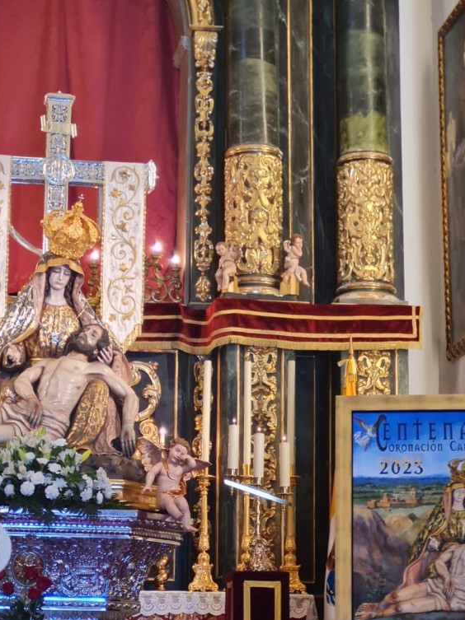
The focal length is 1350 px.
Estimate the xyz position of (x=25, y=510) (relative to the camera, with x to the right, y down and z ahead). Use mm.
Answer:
(-1056, 1025, 6914)

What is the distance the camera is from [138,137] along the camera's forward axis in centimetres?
1073

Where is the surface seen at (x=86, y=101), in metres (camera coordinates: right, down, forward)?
(-1.15, -1.65, 10.74)

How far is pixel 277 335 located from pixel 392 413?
348 cm

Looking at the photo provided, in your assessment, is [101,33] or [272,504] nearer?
[272,504]

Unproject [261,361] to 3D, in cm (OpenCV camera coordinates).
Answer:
(20, 36, 941)

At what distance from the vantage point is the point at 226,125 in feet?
33.4

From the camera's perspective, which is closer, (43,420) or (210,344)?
(43,420)

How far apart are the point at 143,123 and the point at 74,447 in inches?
147

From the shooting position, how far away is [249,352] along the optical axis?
9.39m

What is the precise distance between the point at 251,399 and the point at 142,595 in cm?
156

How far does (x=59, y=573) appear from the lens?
7016 millimetres

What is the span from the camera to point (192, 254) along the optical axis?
10.0 meters

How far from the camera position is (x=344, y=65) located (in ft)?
33.5

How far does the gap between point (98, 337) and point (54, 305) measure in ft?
1.18

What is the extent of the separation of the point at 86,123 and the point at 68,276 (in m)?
2.64

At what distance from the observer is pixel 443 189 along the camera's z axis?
10107 mm

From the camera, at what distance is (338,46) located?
1036cm

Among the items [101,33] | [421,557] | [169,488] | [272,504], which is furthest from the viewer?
[101,33]

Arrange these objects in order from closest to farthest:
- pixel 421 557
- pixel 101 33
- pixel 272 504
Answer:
pixel 421 557, pixel 272 504, pixel 101 33

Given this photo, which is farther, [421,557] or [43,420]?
[43,420]

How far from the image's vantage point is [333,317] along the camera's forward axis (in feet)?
31.2

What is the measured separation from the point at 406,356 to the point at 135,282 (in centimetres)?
198
